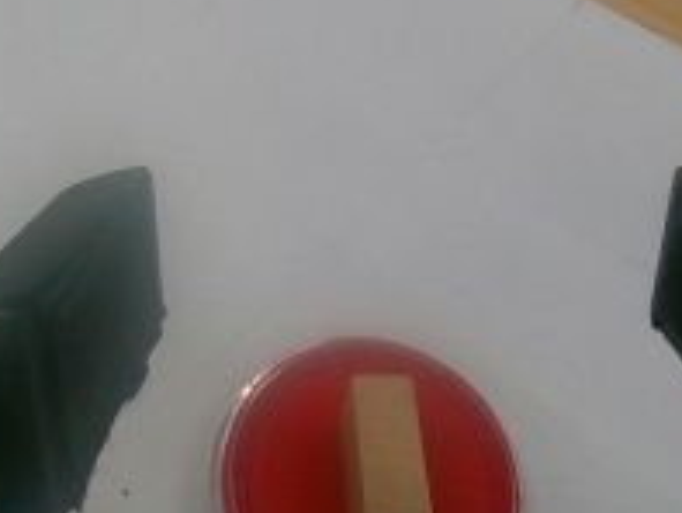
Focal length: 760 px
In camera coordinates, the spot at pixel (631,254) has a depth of 274 millimeters.
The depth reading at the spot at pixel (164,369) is 217 millimeters.
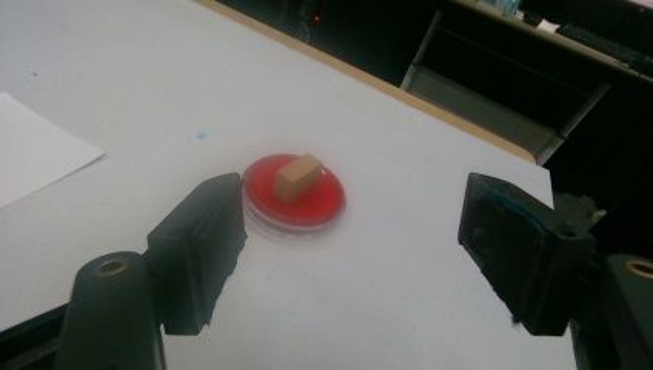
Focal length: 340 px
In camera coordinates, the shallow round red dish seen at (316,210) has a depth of 239 millimeters.
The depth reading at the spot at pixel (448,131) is 447 millimeters.
